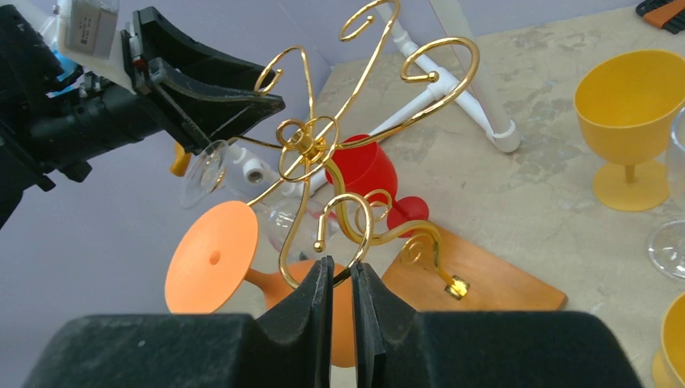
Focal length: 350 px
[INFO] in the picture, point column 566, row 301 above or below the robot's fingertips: Below
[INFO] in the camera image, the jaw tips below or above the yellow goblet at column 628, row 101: Below
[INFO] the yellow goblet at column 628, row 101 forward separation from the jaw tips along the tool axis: 9 in
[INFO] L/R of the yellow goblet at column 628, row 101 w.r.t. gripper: Right
